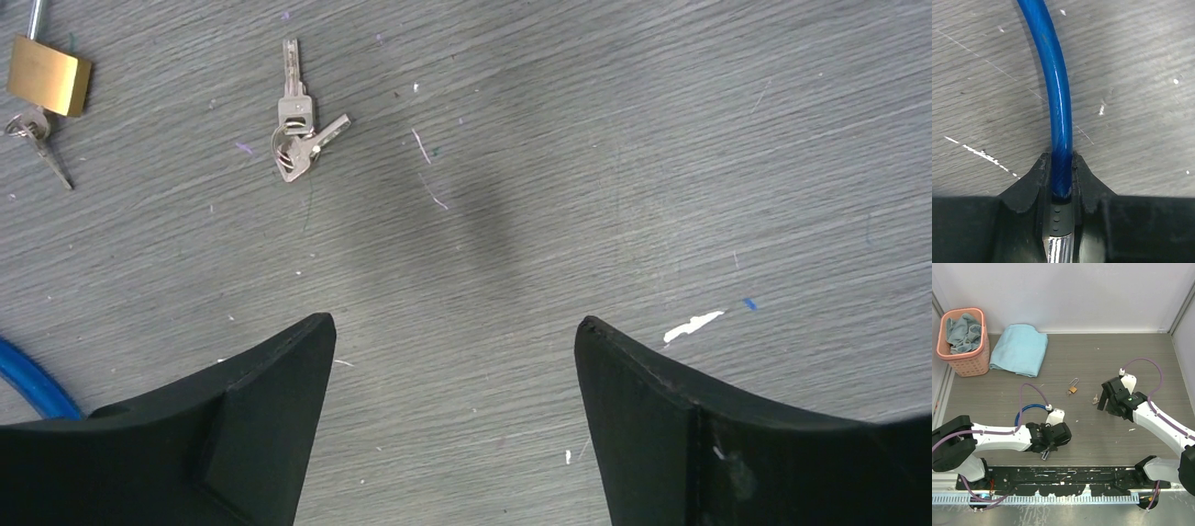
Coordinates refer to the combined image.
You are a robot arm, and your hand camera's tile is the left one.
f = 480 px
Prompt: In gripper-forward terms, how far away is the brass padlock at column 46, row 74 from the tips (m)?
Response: About 0.113 m along the axis.

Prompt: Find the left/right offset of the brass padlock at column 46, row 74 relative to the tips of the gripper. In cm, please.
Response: Something like 17.5 cm to the left.

